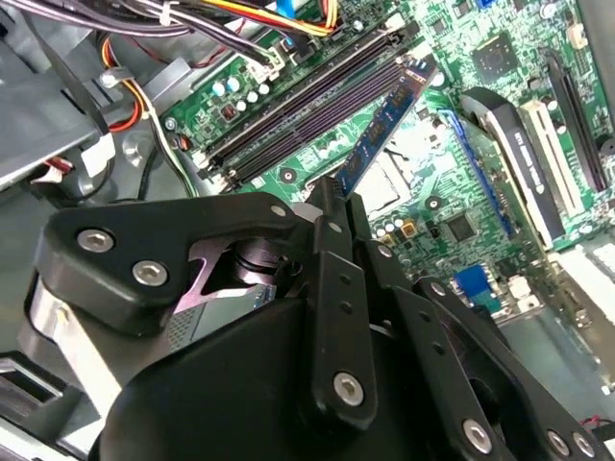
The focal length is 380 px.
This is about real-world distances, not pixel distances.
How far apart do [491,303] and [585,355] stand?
69mm

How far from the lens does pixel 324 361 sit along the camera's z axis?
0.223ft

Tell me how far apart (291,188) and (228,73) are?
87mm

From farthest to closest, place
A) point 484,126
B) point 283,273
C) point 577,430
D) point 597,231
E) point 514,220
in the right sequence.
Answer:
point 597,231 > point 514,220 > point 484,126 > point 283,273 > point 577,430

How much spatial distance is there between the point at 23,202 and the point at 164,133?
10.9 cm

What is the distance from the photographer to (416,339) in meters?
0.086

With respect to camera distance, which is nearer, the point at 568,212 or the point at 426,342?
the point at 426,342

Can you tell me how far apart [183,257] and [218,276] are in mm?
30

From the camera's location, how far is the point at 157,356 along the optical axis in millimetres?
71

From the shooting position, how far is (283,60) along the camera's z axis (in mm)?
211

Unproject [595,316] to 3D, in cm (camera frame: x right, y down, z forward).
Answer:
(18.2, 5.6, 23.7)

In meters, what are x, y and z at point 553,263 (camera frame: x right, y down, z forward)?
(0.140, 0.020, 0.213)

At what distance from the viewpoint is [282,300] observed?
0.090 metres

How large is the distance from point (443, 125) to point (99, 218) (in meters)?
0.219

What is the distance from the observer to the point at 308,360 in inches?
2.73

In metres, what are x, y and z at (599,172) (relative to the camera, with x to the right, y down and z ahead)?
(0.191, -0.036, 0.245)

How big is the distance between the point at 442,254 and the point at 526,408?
0.714 feet

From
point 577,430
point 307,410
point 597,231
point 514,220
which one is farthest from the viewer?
point 597,231

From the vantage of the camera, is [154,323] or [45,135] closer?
[154,323]

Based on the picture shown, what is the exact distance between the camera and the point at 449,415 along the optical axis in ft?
0.225

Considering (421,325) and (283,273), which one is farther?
(283,273)

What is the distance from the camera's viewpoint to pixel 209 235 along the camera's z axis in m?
0.093

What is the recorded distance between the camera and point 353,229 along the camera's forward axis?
141 millimetres
